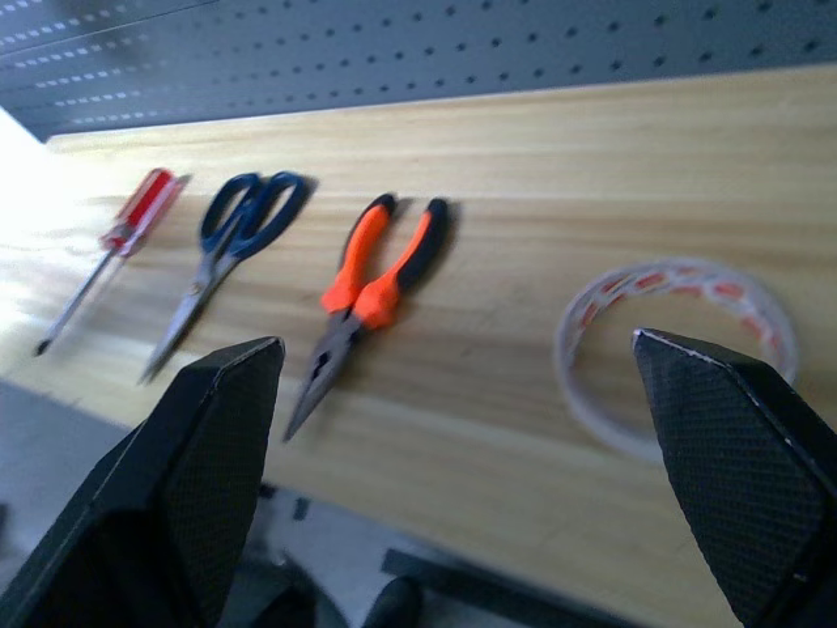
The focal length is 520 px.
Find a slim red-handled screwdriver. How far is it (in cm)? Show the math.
Location: (158, 190)
Edge pixels: (43, 352), (170, 173)
Size in pixels = √((170 − 43)² + (352 − 173)²) = 219 px
True size ≈ 18.9 cm
Distance from the camera = focal length × true size / size in pixels = 520 × 18.9 / 219 = 44.9 cm
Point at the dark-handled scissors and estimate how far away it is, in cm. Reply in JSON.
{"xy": [239, 238], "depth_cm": 38.0}
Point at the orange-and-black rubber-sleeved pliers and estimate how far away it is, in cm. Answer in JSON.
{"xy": [358, 306], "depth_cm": 27.8}
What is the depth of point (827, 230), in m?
0.228
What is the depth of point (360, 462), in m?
0.250
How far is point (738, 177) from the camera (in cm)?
26.1
